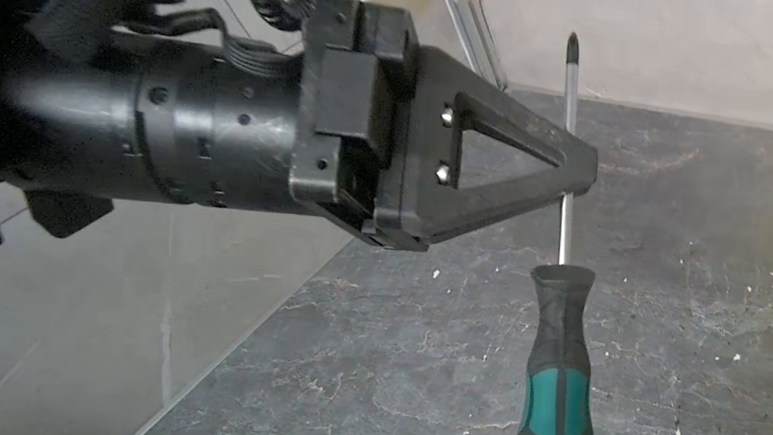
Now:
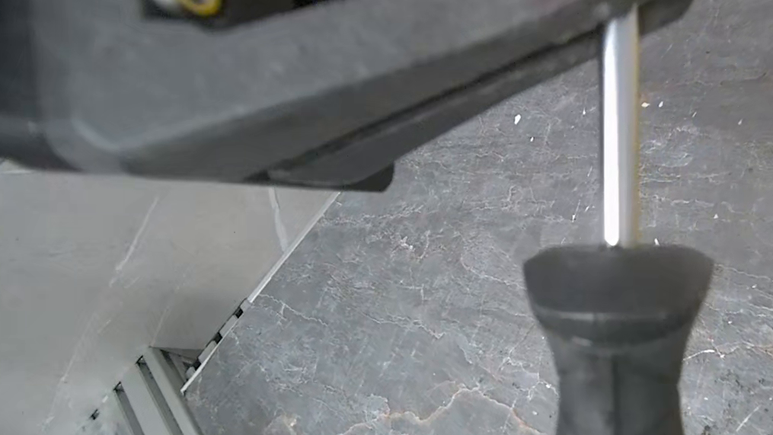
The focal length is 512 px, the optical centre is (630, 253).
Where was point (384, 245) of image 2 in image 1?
[291, 388]
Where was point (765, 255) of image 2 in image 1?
[646, 384]
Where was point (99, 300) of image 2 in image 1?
out of view
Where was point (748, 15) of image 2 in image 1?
[631, 201]
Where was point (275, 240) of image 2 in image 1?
[158, 390]
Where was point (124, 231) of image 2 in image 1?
out of view
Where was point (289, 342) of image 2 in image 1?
out of view
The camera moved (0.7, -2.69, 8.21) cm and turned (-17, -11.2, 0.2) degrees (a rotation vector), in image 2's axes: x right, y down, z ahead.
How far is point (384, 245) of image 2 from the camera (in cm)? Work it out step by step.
Same point in image 1: (291, 388)
Lens distortion: small, but non-square pixels can throw off triangulation
Estimated depth ≈ 47.7 cm
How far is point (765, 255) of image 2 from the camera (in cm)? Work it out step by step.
Same point in image 1: (646, 384)
Lens distortion: small, but non-square pixels can throw off triangulation
Estimated depth ≈ 34.5 cm
